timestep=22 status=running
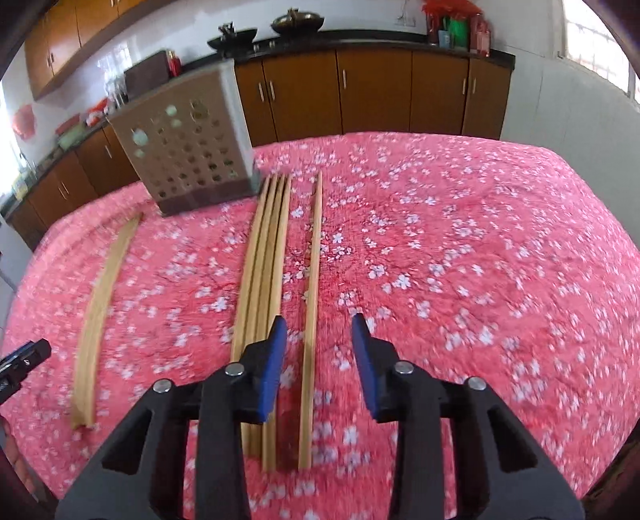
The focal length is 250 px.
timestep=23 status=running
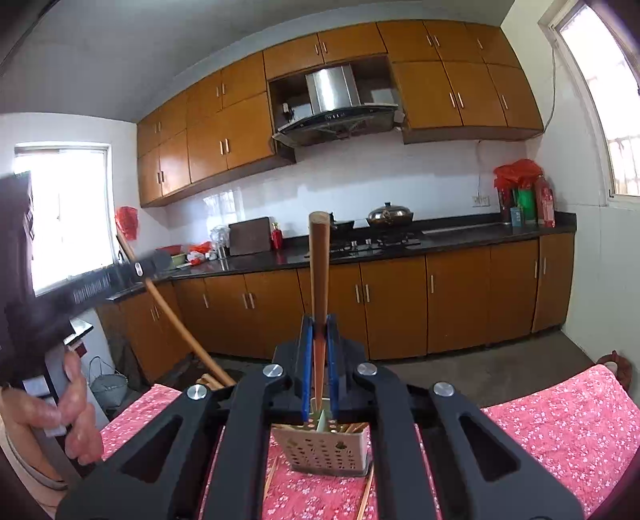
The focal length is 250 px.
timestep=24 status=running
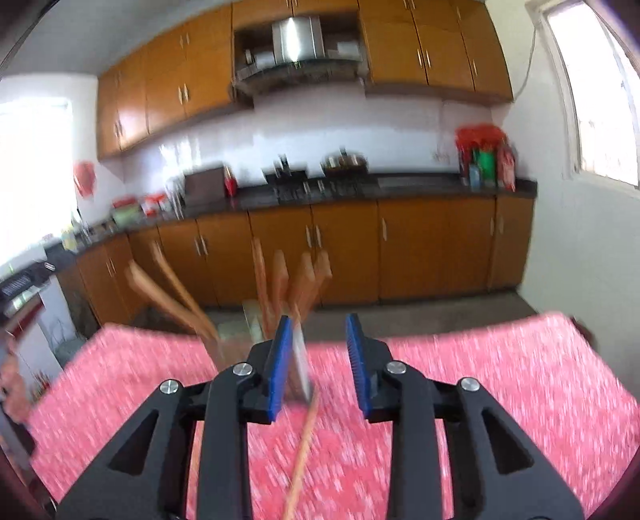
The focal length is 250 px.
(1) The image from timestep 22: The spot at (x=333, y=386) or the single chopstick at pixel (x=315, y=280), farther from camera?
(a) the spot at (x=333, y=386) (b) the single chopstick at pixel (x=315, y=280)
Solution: (b) the single chopstick at pixel (x=315, y=280)
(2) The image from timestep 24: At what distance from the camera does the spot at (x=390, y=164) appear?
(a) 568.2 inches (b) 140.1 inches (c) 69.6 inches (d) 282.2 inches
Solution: (c) 69.6 inches
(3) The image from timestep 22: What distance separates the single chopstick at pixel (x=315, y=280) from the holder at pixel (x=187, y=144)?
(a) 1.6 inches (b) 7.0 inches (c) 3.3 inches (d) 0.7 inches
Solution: (b) 7.0 inches
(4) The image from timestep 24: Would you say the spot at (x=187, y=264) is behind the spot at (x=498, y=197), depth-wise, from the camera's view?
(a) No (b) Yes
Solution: (b) Yes
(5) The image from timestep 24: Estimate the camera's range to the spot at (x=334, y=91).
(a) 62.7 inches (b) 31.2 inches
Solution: (a) 62.7 inches
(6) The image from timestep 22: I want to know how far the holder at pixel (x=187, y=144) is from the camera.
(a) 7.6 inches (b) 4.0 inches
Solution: (a) 7.6 inches
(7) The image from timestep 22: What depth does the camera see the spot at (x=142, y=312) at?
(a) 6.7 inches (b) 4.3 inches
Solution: (a) 6.7 inches
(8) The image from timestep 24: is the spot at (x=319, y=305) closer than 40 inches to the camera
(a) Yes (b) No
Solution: (b) No
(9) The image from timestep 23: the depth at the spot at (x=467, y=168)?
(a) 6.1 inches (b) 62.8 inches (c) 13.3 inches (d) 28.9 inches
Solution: (b) 62.8 inches
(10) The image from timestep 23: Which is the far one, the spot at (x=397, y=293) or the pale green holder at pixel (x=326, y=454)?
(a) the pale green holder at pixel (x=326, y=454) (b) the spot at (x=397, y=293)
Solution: (b) the spot at (x=397, y=293)
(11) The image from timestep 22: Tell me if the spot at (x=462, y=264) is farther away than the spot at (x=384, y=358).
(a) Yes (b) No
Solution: (a) Yes
